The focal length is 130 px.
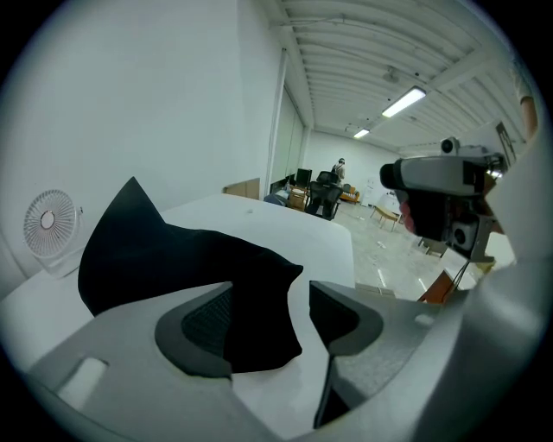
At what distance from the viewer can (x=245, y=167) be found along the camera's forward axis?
110.6 cm

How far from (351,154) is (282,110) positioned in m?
3.36

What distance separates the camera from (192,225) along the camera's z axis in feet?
1.11

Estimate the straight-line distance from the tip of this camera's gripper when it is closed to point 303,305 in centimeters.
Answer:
10.8

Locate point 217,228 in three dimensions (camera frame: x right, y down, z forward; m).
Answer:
(-0.154, 0.025, 0.344)

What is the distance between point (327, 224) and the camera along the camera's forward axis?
0.43 metres

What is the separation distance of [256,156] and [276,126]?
22.64 inches

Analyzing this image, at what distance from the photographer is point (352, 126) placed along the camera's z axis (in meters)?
3.41

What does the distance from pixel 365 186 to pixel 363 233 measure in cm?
278.6

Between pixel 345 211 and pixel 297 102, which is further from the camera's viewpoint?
pixel 345 211

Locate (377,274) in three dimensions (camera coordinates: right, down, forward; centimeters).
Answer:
(150.1, 79.3, 151.5)

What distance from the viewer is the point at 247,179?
119.8 cm

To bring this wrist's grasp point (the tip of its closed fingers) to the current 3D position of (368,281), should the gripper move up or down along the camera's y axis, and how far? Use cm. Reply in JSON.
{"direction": "down", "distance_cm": 77.1}

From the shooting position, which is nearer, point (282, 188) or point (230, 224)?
point (230, 224)

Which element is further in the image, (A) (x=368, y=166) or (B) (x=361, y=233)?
(A) (x=368, y=166)

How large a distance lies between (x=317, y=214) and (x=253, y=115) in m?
1.71

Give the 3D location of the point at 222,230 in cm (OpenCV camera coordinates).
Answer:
(-13.5, 3.1, 33.4)

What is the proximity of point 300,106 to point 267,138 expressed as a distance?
2.54 meters

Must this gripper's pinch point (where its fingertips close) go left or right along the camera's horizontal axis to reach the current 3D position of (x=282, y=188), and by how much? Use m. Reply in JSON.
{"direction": "right", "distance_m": 0.258}

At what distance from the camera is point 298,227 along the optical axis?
39.4cm

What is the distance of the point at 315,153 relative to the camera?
14.444 ft

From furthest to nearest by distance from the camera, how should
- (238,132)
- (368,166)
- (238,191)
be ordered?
(368,166) > (238,191) > (238,132)

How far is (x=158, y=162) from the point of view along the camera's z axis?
41.3cm

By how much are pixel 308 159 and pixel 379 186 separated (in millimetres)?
2978

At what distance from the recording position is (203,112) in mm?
528

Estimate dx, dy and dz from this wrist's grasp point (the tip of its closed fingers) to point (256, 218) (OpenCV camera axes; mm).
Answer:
(-63, -55, 307)

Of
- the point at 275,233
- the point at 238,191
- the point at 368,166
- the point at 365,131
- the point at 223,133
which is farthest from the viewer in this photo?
the point at 368,166
